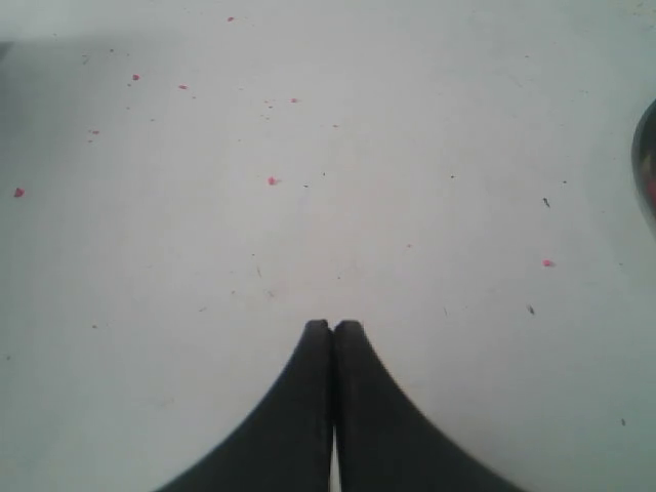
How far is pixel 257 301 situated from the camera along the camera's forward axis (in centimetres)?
25.1

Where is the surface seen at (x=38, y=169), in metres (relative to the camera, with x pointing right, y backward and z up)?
(-0.188, -0.333, 0.035)

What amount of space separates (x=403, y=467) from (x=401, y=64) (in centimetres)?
37.1

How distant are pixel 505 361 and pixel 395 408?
0.16m

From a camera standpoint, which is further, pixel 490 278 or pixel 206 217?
pixel 206 217

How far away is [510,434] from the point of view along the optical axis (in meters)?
0.20

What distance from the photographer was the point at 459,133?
0.33 meters

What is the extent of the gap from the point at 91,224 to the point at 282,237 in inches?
4.45

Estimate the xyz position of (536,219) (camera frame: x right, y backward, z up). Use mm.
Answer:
(115, -277, 2)

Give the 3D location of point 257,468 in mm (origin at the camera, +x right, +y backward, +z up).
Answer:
(-9, -63, -31)

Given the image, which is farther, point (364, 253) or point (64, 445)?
point (364, 253)

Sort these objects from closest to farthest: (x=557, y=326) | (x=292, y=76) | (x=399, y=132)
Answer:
(x=557, y=326) → (x=399, y=132) → (x=292, y=76)

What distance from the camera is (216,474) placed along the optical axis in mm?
62

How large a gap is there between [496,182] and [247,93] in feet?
0.64

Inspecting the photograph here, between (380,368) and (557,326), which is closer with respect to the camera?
(380,368)

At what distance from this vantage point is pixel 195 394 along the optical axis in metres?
0.22

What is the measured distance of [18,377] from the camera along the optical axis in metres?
0.23

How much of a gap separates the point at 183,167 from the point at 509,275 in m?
0.21

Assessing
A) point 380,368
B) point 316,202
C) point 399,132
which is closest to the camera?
point 380,368

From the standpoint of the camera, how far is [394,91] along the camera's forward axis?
1.216 ft

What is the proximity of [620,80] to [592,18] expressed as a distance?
0.309 feet

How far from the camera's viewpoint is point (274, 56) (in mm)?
418

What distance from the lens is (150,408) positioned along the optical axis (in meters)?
0.22
